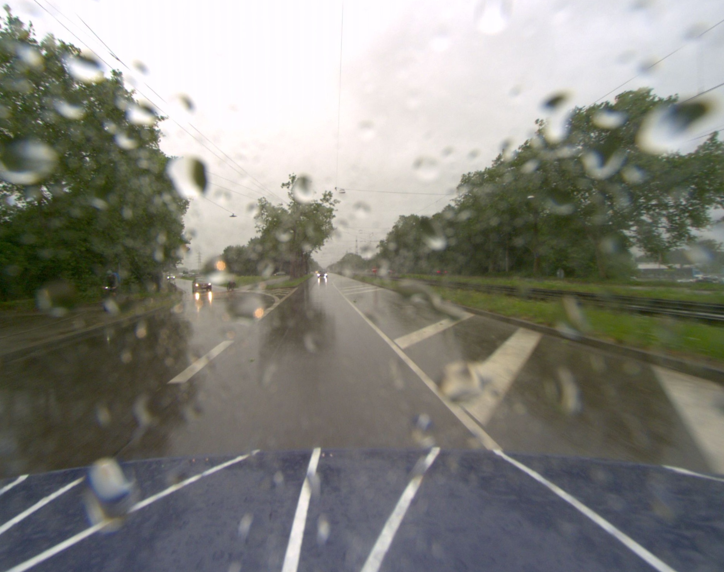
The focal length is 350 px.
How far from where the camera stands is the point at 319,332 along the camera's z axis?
9208 millimetres

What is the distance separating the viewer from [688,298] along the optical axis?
14.7 meters

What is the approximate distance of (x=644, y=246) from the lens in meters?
42.7

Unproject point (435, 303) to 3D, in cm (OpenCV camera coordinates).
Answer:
(293, 74, 1546)

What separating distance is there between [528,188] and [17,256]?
48.1m

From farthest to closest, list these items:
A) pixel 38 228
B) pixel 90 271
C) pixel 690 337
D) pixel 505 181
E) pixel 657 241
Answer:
1. pixel 505 181
2. pixel 657 241
3. pixel 90 271
4. pixel 38 228
5. pixel 690 337

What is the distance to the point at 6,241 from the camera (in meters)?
14.9

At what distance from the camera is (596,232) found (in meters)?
46.5

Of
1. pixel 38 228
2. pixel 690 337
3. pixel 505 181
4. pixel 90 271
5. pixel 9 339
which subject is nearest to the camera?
pixel 690 337

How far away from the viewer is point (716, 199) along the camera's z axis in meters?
31.3

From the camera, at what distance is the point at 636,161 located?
110ft

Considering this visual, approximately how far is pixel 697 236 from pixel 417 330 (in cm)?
4236

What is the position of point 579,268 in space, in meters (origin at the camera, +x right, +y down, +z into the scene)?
(46.93, -3.97, 84.69)

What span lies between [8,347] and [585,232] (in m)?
47.9

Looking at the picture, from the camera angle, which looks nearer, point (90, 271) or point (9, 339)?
point (9, 339)

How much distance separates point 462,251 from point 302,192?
129 ft

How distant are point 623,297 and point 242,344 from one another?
16975 millimetres

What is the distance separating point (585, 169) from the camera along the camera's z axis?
3526cm

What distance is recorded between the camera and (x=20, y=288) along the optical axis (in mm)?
15686

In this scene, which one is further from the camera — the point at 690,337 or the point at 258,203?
the point at 258,203

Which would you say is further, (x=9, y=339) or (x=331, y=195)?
(x=331, y=195)

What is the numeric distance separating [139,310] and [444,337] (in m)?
13.5

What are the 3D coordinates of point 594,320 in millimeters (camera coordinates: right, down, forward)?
(4929, 734, 8426)
